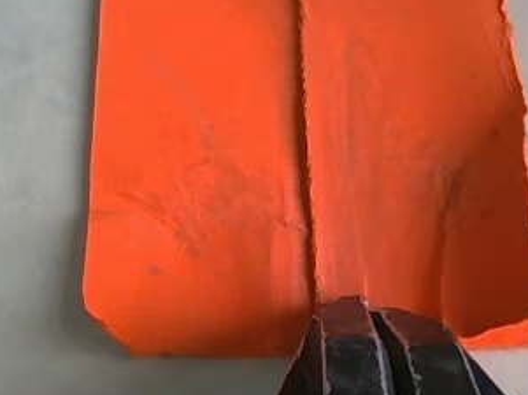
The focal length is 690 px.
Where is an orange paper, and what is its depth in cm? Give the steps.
Position in the image: (309, 129)
Opposite edges: (96, 97), (520, 81)
Apparent span = sqrt((520 - 96)^2 + (97 - 81)^2) = 424 px
True span: about 7.4 cm
Distance from the camera = focal length * true span / apparent span = 690 * 7.4 / 424 = 12.0 cm
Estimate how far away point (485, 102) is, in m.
0.119
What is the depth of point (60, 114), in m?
0.115
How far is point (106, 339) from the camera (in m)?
0.104
